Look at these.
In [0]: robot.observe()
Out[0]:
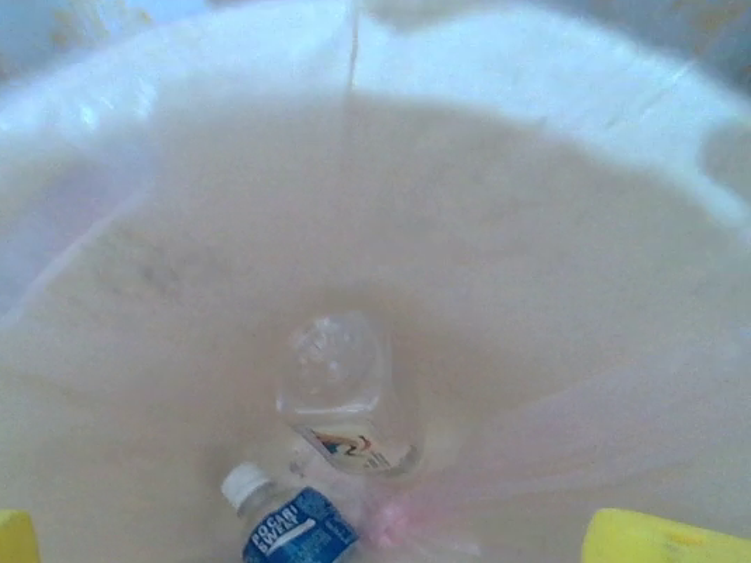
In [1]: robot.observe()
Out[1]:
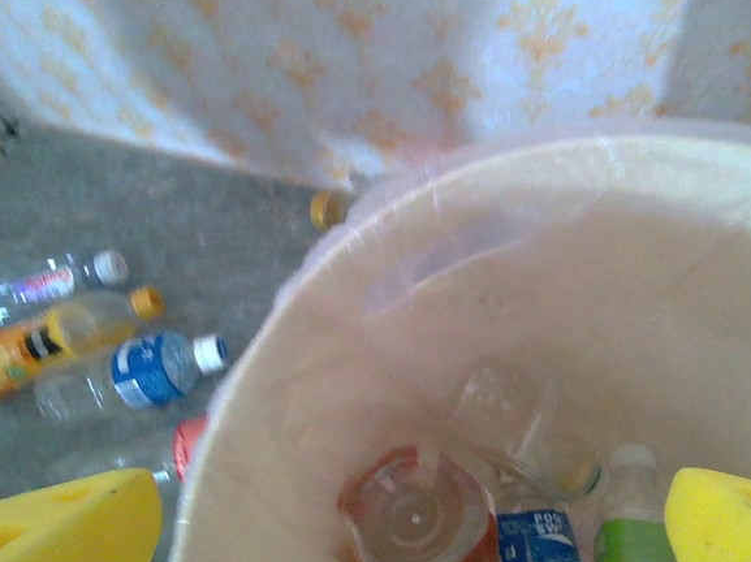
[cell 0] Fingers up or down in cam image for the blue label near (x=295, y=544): down
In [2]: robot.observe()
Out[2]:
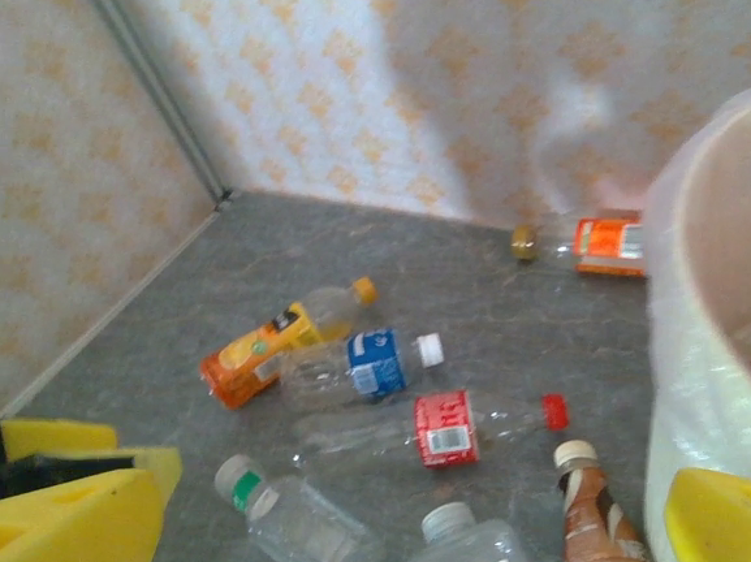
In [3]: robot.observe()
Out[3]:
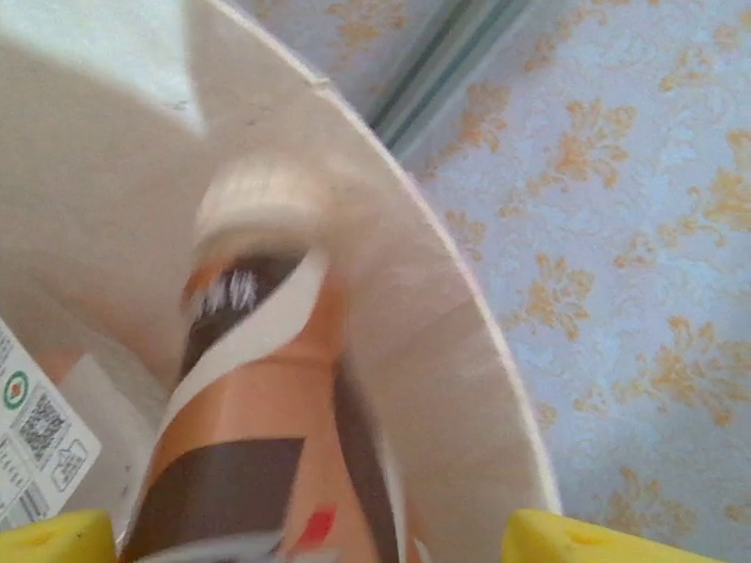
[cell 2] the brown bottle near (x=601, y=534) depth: 14 in
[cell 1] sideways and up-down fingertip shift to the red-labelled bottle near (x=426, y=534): right 0 in; down 5 in
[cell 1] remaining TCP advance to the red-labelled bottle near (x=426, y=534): 3 in
